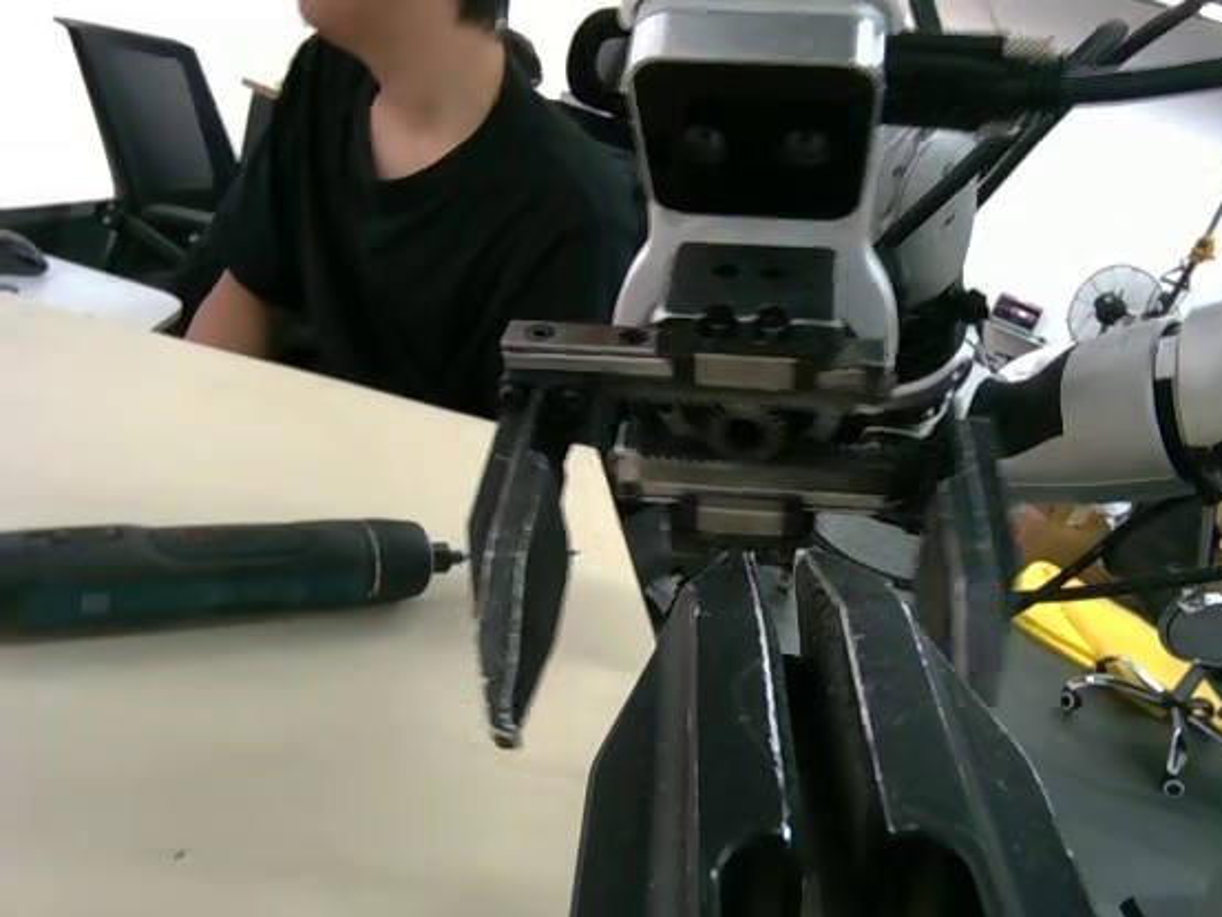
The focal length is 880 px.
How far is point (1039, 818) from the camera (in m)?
0.061
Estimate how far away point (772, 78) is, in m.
0.134
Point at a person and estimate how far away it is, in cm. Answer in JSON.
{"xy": [418, 197], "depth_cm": 85.2}
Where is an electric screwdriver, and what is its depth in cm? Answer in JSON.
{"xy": [199, 568], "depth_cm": 33.3}
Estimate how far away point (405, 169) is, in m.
0.857
